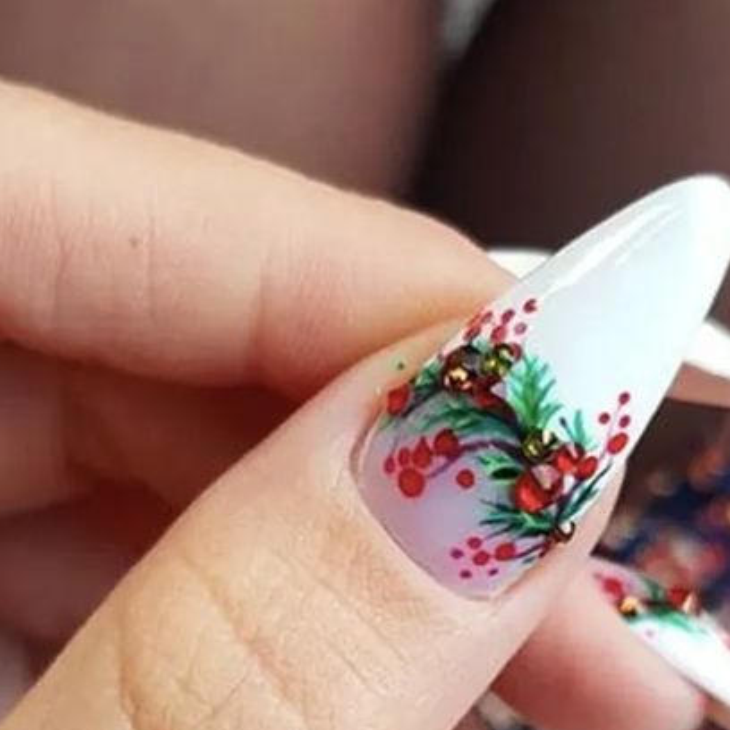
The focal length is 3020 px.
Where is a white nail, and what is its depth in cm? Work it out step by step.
Pixel: (546, 392)
Edges: (407, 550), (729, 185)
Size in the image = √((729 - 407)² + (550 - 185)²) = 487 px
Real size ≈ 3.0 cm
Distance = focal length · real size / size in the image = 3020 · 3.0 / 487 = 18.6 cm
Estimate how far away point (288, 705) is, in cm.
18.7
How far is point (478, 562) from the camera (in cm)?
18.8
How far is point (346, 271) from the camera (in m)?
0.211
